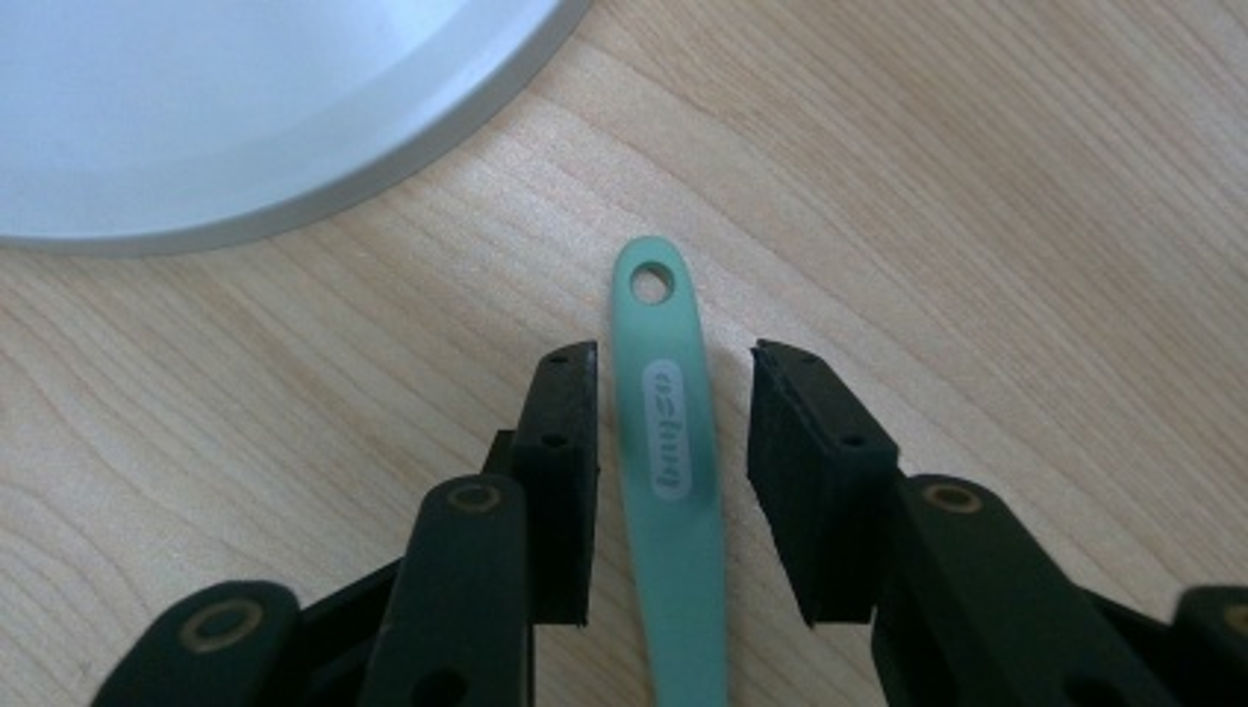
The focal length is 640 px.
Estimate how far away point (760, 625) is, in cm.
12.1
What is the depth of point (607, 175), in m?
0.123
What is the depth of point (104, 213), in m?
0.110
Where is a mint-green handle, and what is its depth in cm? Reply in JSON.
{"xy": [663, 419], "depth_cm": 11.7}
